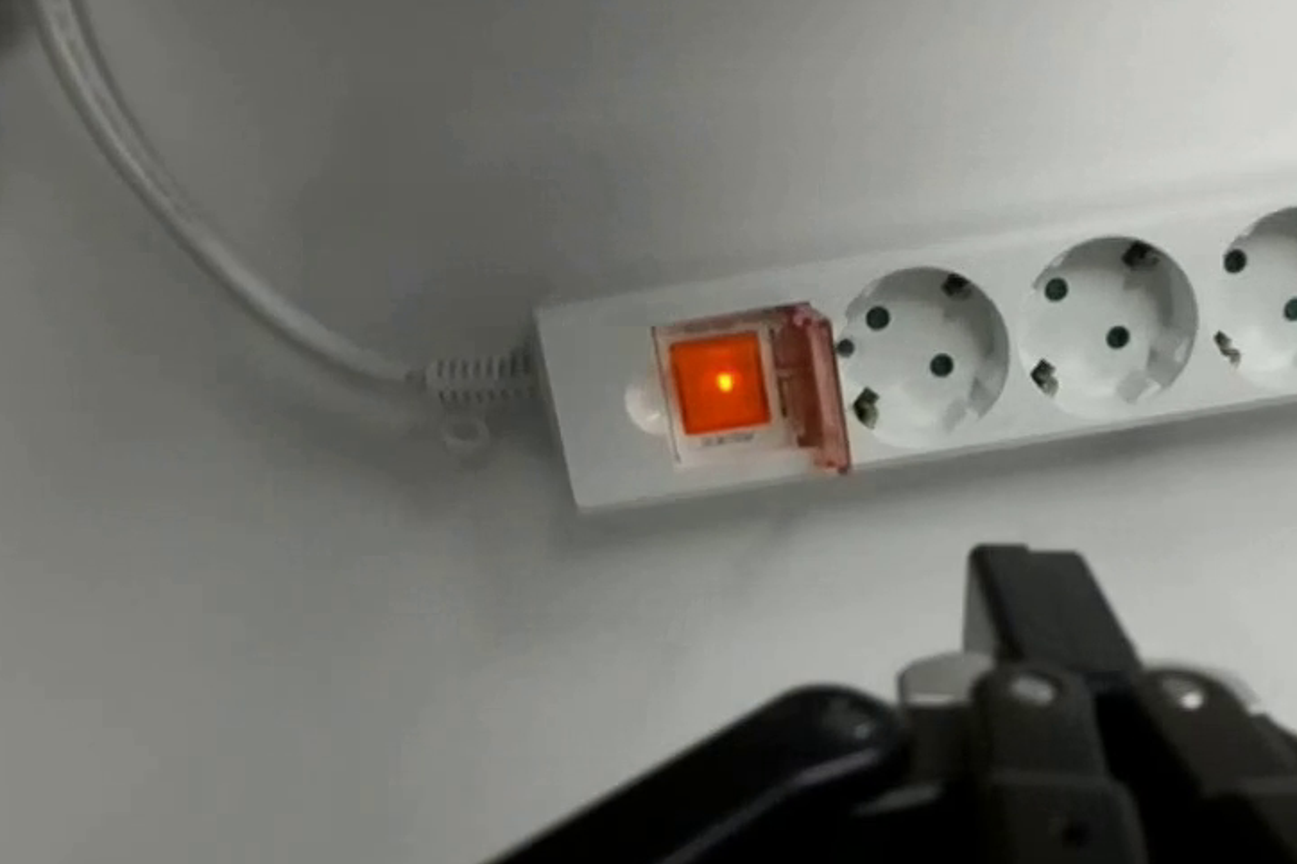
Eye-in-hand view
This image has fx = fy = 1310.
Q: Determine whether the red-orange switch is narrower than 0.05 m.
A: yep
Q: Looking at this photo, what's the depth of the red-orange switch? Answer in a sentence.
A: The distance between the lens and the red-orange switch is 0.307 m.
